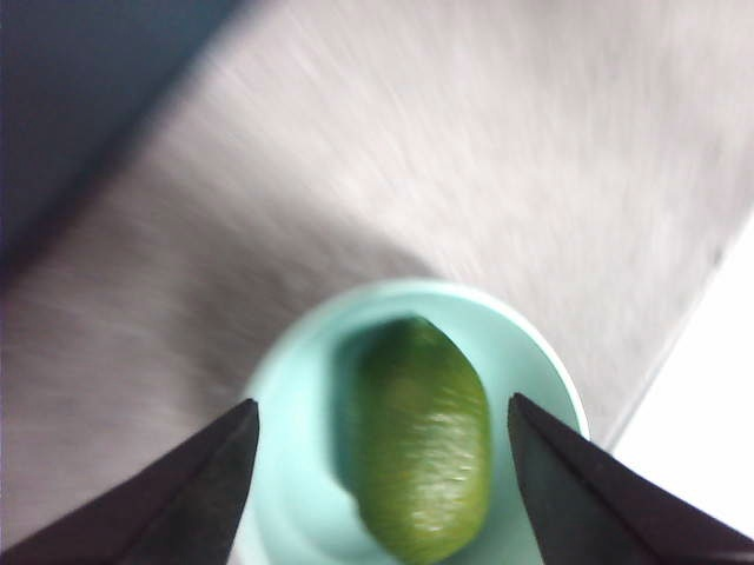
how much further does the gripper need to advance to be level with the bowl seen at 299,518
5.4 centimetres

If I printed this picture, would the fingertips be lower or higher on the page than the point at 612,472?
Higher

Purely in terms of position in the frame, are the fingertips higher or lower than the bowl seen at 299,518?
Higher

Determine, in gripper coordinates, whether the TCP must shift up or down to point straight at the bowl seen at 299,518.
Down

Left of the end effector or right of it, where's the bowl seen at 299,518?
Left

